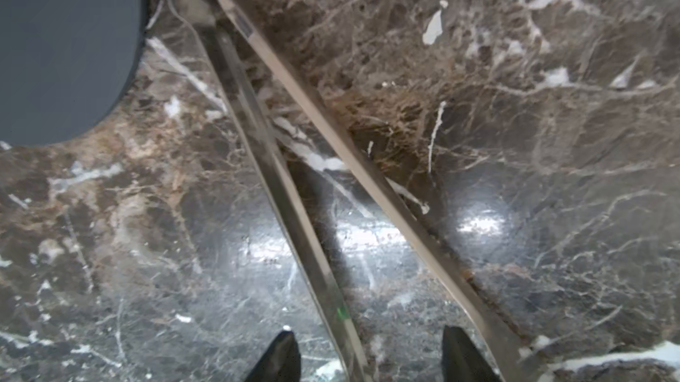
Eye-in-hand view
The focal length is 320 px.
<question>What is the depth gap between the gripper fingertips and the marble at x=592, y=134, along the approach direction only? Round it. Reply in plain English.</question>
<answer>The approach depth from the fingertips to the marble at x=592, y=134 is about 5 centimetres.</answer>
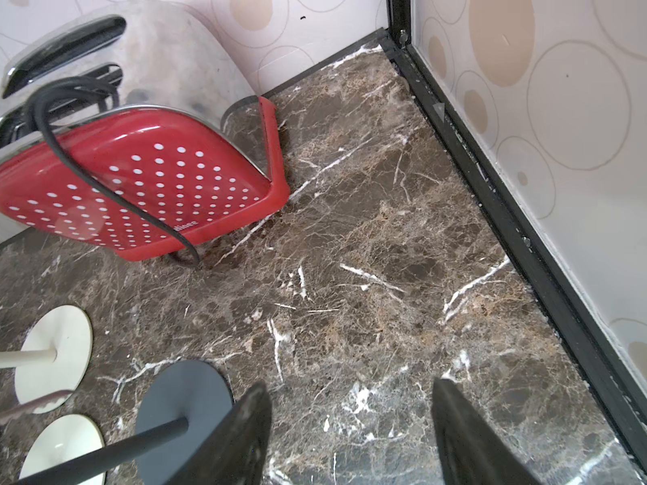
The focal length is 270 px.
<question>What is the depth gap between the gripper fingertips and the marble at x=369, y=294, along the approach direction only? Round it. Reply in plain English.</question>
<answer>The approach depth from the fingertips to the marble at x=369, y=294 is about 20 centimetres.</answer>
